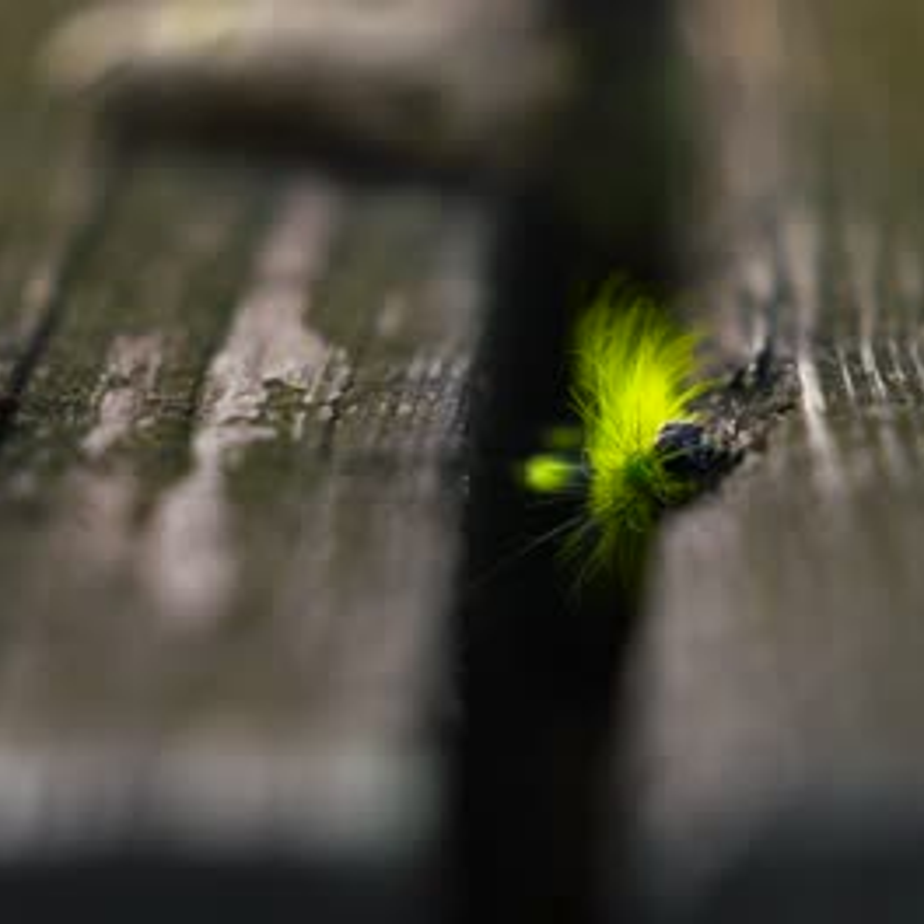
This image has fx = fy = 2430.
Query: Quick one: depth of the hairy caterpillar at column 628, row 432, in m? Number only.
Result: 0.152
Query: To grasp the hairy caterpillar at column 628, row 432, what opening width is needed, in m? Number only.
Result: 0.011
